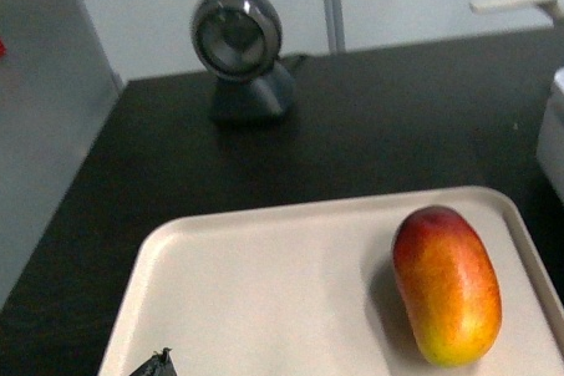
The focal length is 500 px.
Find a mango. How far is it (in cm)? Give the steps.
Location: (446, 278)
Edges: (403, 299), (493, 269)
Span in the image = √((493 - 403)² + (299 - 269)²) = 95 px
Real span ≈ 5.7 cm
Depth = focal length · real span / span in the image = 500 · 5.7 / 95 = 30.0 cm
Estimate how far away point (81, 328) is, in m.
0.374
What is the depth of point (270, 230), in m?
0.422
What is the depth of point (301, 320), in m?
0.350
